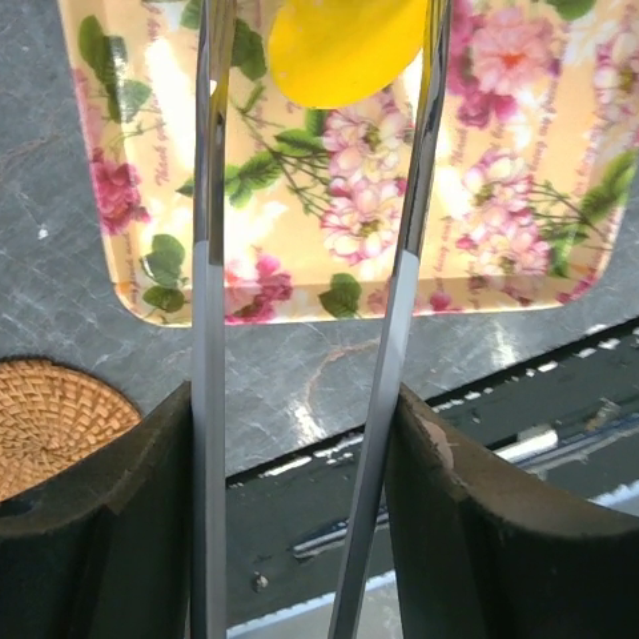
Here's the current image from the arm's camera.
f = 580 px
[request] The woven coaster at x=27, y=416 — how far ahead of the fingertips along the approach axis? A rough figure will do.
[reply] Around 0.06 meters.
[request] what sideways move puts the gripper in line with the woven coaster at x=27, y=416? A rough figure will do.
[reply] Left 0.13 meters.
